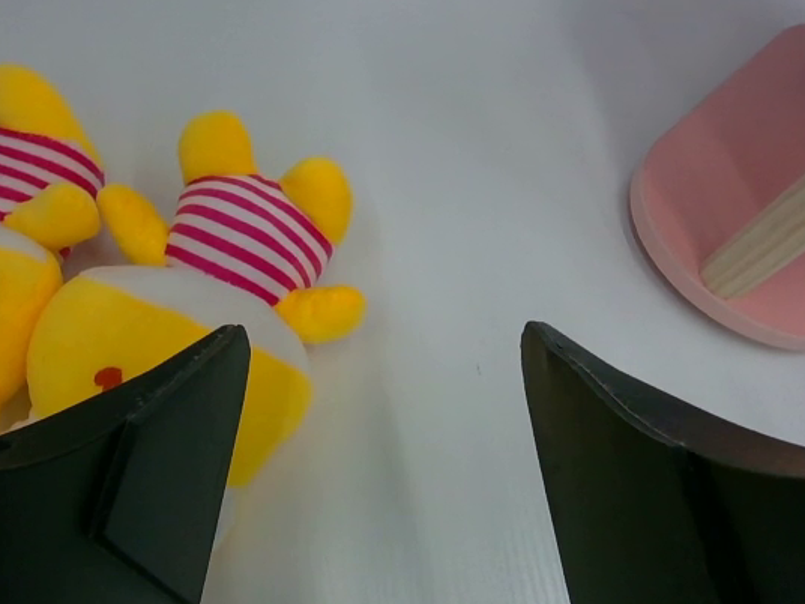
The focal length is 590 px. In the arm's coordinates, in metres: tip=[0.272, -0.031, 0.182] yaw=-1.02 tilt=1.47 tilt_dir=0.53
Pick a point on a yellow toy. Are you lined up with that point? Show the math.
Yellow toy: pixel (15, 179)
Spot straight below the gripper: (335, 495)
Gap right in the image ≈ -0.164 m
Gap up in the image ≈ 0.119 m
Image right, in the arm's axes = (cos(yaw), sin(yaw)) = (cos(-1.02), sin(-1.02)) = (0.523, -0.852)
Image up, in the arm's axes = (-sin(yaw), cos(yaw)) = (0.852, 0.523)
Move = gap right × image right + gap up × image up = -0.164 × (0.523, -0.852) + 0.119 × (0.852, 0.523) = (0.016, 0.202) m
Target = tip + move = (0.272, -0.031) + (0.016, 0.202) = (0.288, 0.171) m
Length of the move = √(0.016² + 0.202²) = 0.203 m
Lined up (within 0.02 m)? 0.203 ≥ 0.02, so no
